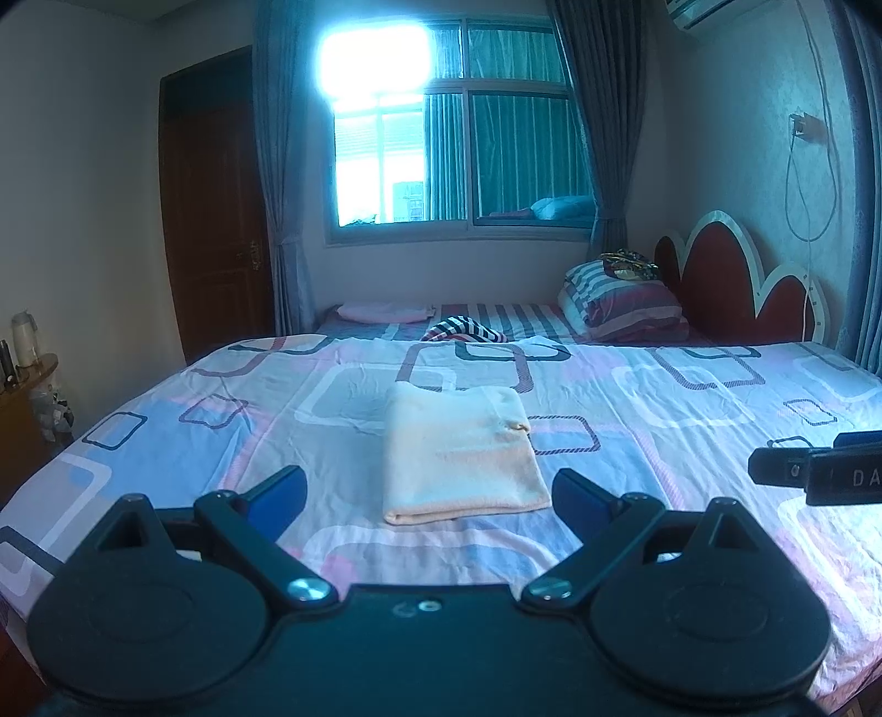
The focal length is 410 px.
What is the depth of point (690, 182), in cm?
172.4
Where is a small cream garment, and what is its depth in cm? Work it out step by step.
Position in the image: (460, 451)
Edges: (382, 452), (533, 452)
Size in the image = 533 - 382 = 151 px
Physical size: about 18.3 cm
Distance from the camera = focal length * physical size / size in the image = 410 * 18.3 / 151 = 49.7 cm
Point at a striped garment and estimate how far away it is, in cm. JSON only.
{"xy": [466, 328], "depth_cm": 139.2}
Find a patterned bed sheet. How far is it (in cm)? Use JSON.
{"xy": [661, 397], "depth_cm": 65.9}
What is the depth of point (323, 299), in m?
2.413
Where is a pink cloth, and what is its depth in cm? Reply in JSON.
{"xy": [384, 312], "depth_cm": 212.7}
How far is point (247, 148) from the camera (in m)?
2.047
